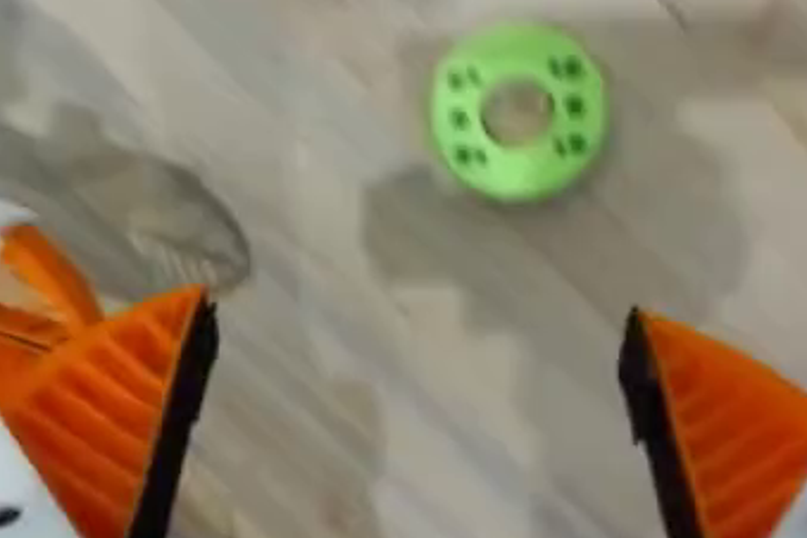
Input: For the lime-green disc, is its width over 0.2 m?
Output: No
